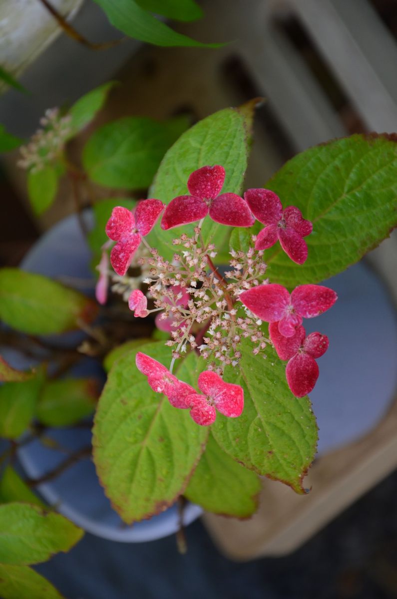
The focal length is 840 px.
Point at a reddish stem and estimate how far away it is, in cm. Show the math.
Location: (60, 467)
Edge pixels: (27, 485), (91, 448)
Apparent span = sqrt((91 - 27)**2 + (485 - 448)**2) = 74 px
True span ~ 4.4 cm
Depth = focal length * true span / apparent span = 840 * 4.4 / 74 = 49.9 cm
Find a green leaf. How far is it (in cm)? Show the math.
Location: (143, 440)
Edge pixels: (142, 518), (145, 346)
Apparent span = sqrt((145 - 142)**2 + (518 - 346)**2) = 172 px
True span ~ 8.1 cm
Depth = focal length * true span / apparent span = 840 * 8.1 / 172 = 39.6 cm
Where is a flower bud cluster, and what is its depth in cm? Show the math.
Location: (45, 141)
Edge pixels: (27, 168), (66, 115)
Apparent span = sqrt((66 - 27)**2 + (168 - 115)**2) = 66 px
True span ~ 3.7 cm
Depth = focal length * true span / apparent span = 840 * 3.7 / 66 = 47.1 cm
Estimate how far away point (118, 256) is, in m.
0.348
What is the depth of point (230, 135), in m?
0.361
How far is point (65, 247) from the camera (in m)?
0.536
